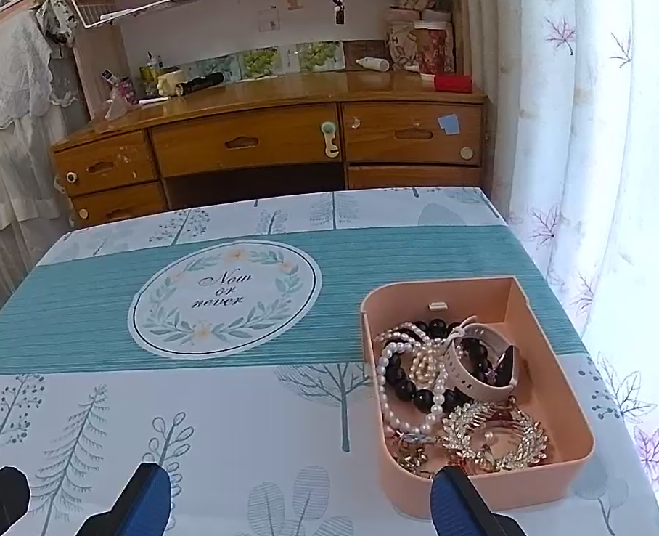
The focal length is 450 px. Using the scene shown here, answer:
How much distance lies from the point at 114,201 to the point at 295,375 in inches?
42.45

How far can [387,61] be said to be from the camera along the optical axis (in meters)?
1.324

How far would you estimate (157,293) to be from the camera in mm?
462

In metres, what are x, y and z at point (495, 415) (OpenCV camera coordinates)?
(0.114, 0.095, 0.276)

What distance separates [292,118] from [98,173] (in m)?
0.577

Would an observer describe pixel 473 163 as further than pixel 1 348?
Yes

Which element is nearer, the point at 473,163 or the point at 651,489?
the point at 651,489

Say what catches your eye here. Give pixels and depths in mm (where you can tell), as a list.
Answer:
- gold leaf brooch [499, 437]: 270 mm
- pale-strapped watch [481, 364]
- pink tray [499, 492]: 212 mm
- tree-print tablecloth [281, 444]: 285 mm
- pearl necklace [384, 381]

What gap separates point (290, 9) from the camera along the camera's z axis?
136.1 centimetres

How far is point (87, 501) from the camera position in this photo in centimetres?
24.7

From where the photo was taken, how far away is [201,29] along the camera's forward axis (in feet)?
4.620

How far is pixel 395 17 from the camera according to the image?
1.260 metres

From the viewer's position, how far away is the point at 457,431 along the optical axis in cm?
26.7

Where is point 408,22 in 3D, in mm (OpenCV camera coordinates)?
(249, -778, 1230)

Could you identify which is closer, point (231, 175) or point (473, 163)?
point (473, 163)

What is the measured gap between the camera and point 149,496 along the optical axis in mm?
91

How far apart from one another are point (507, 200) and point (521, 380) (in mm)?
594

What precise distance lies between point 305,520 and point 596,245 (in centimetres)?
55.0
